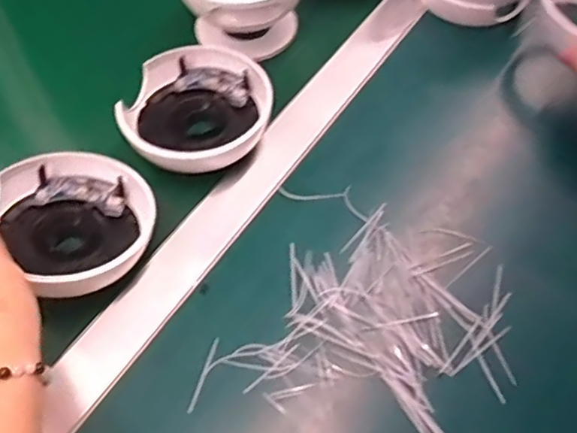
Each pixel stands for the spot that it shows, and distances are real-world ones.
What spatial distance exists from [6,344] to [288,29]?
0.389 metres

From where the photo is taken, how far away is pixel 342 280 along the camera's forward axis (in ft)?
1.357

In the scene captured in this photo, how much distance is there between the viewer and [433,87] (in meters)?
0.519

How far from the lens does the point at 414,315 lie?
40.1 centimetres

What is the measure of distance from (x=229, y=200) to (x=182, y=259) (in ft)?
0.201

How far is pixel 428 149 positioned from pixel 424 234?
0.085 m

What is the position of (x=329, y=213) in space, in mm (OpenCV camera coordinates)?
(31, -3, 448)

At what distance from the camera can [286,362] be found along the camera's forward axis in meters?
0.381

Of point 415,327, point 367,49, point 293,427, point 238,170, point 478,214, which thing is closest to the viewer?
point 293,427

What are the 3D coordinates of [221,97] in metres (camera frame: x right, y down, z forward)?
(-0.055, -0.098, 0.490)

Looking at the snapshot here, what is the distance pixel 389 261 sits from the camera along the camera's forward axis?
421mm

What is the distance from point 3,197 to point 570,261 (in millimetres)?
410

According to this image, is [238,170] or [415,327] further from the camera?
[238,170]

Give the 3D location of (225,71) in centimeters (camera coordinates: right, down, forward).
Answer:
(-5.2, -12.1, 49.6)

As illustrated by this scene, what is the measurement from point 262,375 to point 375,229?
13.5 centimetres

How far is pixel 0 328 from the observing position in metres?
0.301

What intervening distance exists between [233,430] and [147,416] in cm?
5.4

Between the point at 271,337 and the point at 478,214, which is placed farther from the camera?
the point at 478,214

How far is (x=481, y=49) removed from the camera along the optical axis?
552 mm

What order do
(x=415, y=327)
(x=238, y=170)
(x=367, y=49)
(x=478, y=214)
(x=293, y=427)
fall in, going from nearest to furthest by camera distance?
1. (x=293, y=427)
2. (x=415, y=327)
3. (x=478, y=214)
4. (x=238, y=170)
5. (x=367, y=49)

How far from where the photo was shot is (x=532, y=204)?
0.468 metres

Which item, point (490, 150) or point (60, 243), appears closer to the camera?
point (60, 243)

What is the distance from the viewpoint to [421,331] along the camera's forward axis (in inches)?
15.53
